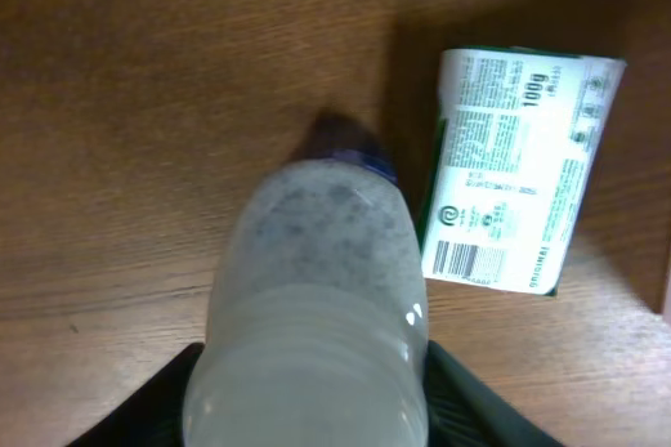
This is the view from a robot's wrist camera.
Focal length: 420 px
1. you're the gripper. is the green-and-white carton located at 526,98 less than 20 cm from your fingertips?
yes
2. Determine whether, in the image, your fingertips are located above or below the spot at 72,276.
below
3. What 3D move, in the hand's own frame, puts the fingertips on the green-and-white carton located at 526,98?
right by 6.9 cm; up by 4.7 cm; forward by 6.8 cm
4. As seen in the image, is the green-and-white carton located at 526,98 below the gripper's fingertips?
no
